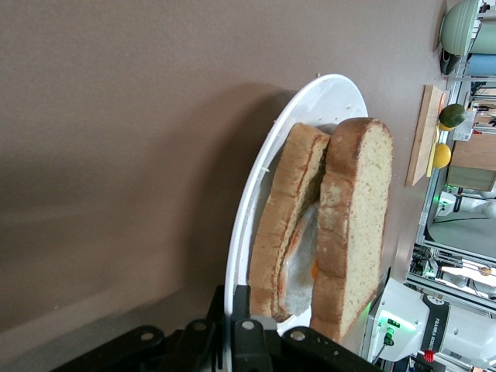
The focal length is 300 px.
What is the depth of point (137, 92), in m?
0.111
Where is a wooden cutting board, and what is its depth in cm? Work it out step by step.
Location: (432, 97)
Opposite edges: (416, 183), (435, 86)
Apparent span = √((435 − 416)² + (183 − 86)²) = 99 px
Actual span ≈ 23.8 cm
Depth = focal length × actual span / apparent span = 300 × 23.8 / 99 = 72.1 cm
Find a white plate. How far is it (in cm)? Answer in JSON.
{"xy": [331, 100], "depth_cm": 18.8}
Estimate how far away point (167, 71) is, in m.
0.119
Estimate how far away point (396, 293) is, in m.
0.727
